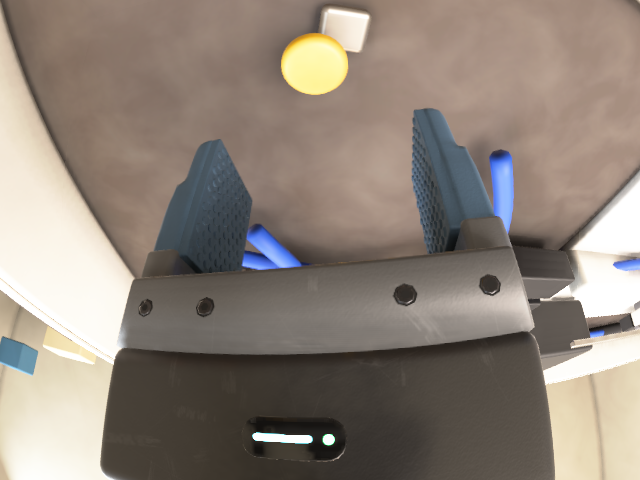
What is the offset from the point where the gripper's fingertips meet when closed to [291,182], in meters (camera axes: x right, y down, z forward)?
(-0.023, -0.013, 0.127)

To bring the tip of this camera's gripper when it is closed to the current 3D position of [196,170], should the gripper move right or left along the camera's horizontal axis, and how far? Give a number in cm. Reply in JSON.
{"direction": "left", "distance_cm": 4.4}

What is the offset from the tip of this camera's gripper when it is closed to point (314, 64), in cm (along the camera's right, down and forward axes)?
(-0.4, -4.9, 1.1)

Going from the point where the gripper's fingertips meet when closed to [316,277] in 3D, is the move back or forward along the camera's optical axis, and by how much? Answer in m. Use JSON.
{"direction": "back", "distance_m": 0.059}

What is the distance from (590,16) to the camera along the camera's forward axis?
0.12 meters

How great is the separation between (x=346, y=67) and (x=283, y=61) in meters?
0.03

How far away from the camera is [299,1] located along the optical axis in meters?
0.14

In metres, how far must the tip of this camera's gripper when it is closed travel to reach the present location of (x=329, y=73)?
0.05

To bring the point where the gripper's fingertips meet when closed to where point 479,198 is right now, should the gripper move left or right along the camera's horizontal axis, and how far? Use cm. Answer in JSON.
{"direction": "right", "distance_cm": 4.1}

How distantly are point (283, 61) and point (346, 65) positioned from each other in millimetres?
30

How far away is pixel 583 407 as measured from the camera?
1473mm

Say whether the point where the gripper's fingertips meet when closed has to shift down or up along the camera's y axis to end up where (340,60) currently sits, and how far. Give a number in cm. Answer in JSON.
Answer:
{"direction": "up", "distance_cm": 5.1}

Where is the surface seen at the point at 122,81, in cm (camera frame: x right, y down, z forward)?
(-12.8, -10.3, 17.0)

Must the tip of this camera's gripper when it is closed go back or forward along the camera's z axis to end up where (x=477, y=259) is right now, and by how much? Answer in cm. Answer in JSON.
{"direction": "back", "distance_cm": 6.4}

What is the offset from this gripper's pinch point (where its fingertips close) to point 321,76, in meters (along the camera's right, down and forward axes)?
(0.000, -0.046, 0.016)

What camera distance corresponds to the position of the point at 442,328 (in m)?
0.06

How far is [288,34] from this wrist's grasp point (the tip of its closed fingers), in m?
0.09

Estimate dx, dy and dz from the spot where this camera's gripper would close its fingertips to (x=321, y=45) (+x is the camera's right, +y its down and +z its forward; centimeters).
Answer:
(0.0, -5.5, 0.3)

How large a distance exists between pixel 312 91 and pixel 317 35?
2.9 centimetres

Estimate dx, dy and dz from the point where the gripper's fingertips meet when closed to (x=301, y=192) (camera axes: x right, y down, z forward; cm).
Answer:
(-1.6, -0.6, 13.7)
